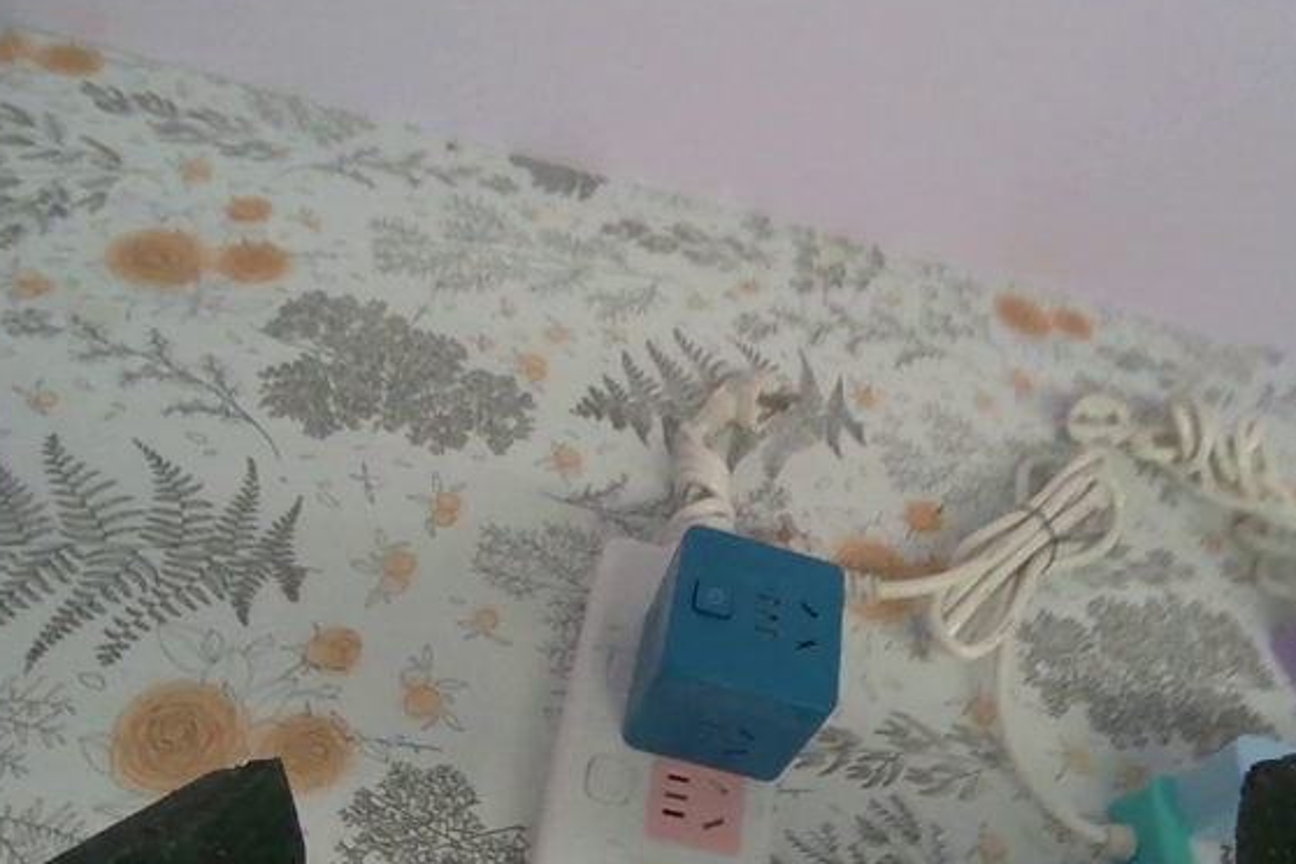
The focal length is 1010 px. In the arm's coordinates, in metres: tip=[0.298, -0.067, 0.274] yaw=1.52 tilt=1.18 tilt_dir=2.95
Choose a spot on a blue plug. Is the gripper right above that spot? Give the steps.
Blue plug: at (732, 697)
Spot straight below the gripper: below the image
Error right in the image ≈ 0.056 m
Error up in the image ≈ 0.116 m
Image right, in the arm's axes = (cos(yaw), sin(yaw)) = (cos(1.52), sin(1.52)) = (0.051, 0.999)
Image up, in the arm's axes = (-sin(yaw), cos(yaw)) = (-0.999, 0.051)
Move = error right × image right + error up × image up = 0.056 × (0.051, 0.999) + 0.116 × (-0.999, 0.051) = (-0.113, 0.062) m
Target = tip + move = (0.298, -0.067) + (-0.113, 0.062) = (0.185, -0.005) m
Length of the move = √((-0.113)² + 0.062²) = 0.129 m
Lined up (within 0.02 m)? 0.129 ≥ 0.02, so no
